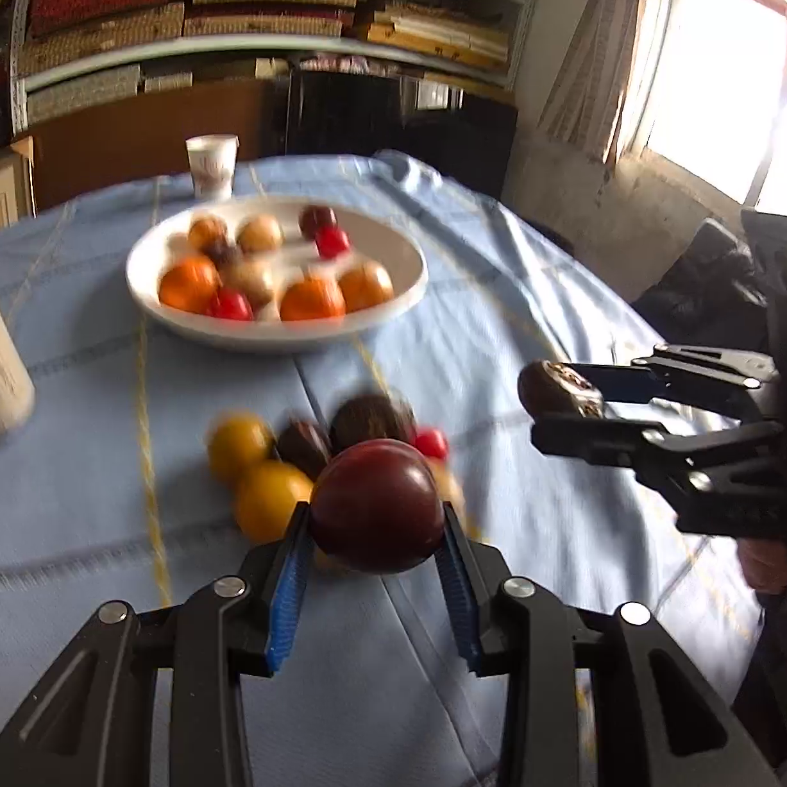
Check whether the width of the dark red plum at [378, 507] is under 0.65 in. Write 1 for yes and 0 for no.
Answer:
0
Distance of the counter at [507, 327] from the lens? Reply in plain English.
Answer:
Along the camera's viewing axis, the counter at [507, 327] is 13.2 in out.
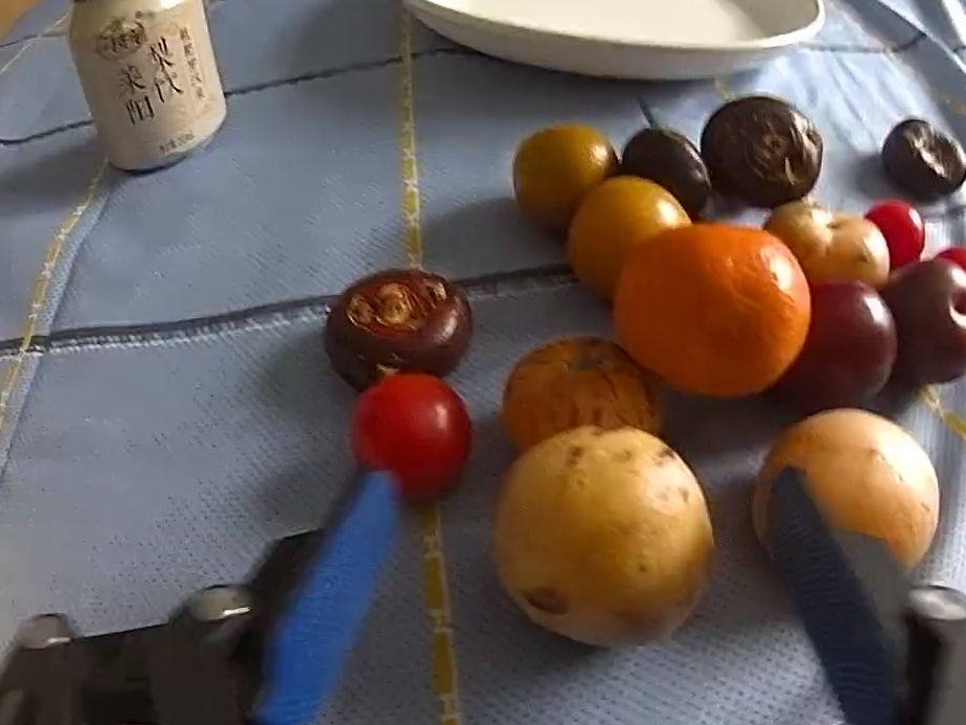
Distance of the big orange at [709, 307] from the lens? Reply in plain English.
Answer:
Along the camera's viewing axis, the big orange at [709, 307] is 5.4 in out.
